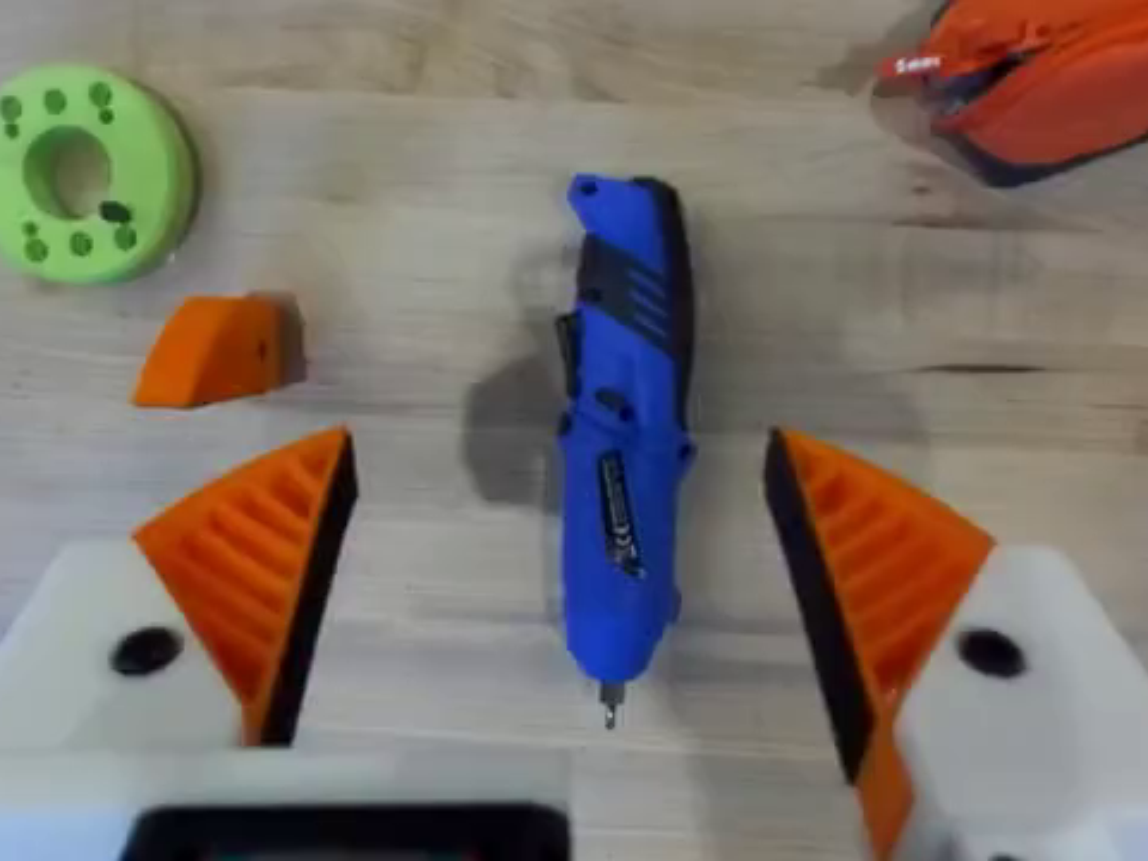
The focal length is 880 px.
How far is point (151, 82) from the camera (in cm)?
36.9
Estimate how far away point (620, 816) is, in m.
0.399
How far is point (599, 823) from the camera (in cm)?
40.0
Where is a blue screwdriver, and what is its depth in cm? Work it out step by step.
Pixel: (625, 455)
Opposite edges: (625, 180), (625, 685)
Size in the image = 685 - 180 = 505 px
True size ≈ 20.0 cm
Depth = focal length × true size / size in the image = 880 × 20.0 / 505 = 34.9 cm
